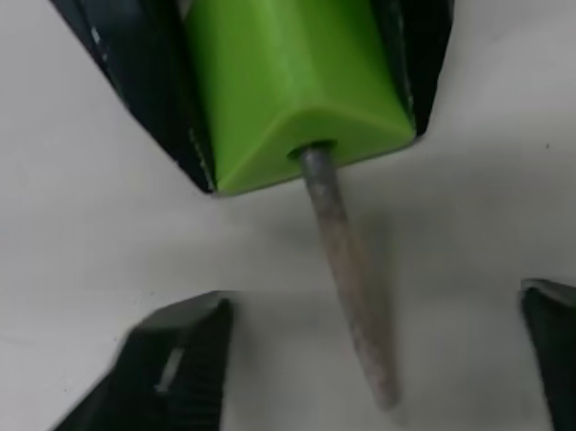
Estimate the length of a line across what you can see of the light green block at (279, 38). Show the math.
Real size: about 2.7 cm
Opposite edges: (194, 62), (372, 13)
Size in pixels = sqrt((372 - 194)^2 + (62 - 13)^2) = 185 px
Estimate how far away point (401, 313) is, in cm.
9.9
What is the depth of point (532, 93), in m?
0.096
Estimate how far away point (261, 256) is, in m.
0.101
